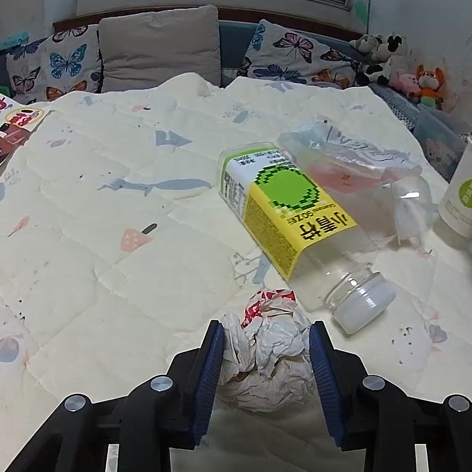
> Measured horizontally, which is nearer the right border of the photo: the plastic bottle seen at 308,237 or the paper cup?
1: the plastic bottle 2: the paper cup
2
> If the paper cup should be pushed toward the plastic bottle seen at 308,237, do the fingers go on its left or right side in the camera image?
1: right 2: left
1
